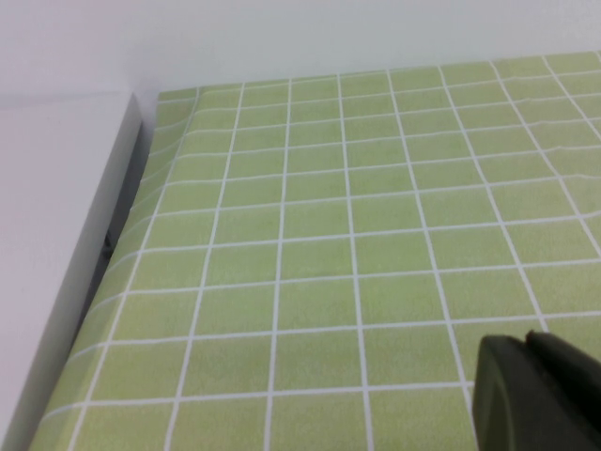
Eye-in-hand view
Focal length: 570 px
From where this photo was taken, how far away is the spot at pixel column 597, row 288?
=> Around 36.9 cm
Has the spot at pixel column 575, row 192 got more than 24 cm of space between it and the camera? Return a boolean.
=> True
is the spot at pixel column 539, row 49 more distant from the lens than the spot at pixel column 148, row 315
Return a boolean.
=> True
